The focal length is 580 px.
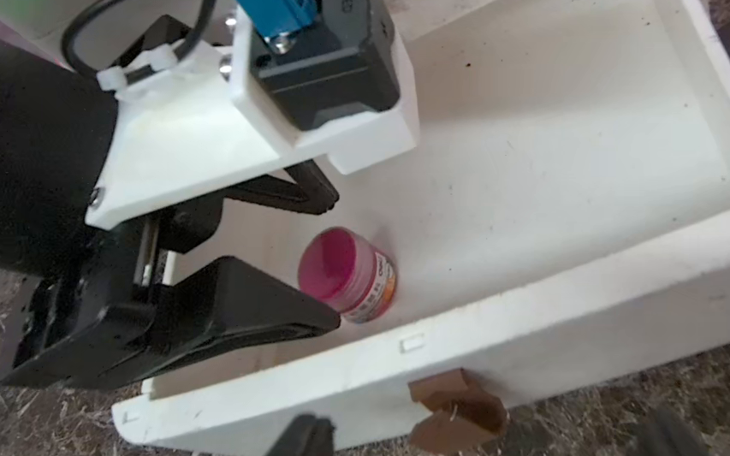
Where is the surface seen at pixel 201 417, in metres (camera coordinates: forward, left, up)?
(0.235, 0.055, -0.060)

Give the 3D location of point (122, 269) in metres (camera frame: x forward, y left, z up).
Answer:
(0.187, 0.068, -0.009)

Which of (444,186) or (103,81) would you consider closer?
(103,81)

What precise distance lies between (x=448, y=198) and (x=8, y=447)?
1.475 ft

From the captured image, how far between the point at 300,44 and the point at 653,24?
187 mm

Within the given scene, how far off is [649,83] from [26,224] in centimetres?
23.7

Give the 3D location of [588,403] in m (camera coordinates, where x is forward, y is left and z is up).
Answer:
(0.293, -0.114, -0.082)

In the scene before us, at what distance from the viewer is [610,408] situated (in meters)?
0.285

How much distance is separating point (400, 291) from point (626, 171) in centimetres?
11.7

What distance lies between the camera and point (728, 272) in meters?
0.148

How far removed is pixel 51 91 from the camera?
179mm

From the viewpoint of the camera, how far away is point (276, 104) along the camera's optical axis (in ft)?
0.538

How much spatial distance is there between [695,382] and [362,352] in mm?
172

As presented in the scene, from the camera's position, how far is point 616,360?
0.663 feet

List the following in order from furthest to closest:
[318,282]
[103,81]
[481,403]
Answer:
[318,282], [481,403], [103,81]

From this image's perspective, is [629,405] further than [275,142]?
Yes

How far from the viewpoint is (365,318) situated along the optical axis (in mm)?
282

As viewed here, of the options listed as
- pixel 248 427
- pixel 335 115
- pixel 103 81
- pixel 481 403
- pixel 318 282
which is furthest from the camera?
pixel 318 282

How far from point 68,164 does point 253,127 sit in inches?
2.29

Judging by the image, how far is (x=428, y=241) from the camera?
0.283 m

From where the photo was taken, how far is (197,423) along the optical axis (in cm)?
23.5

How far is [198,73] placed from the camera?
7.35 inches

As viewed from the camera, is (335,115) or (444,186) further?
(444,186)
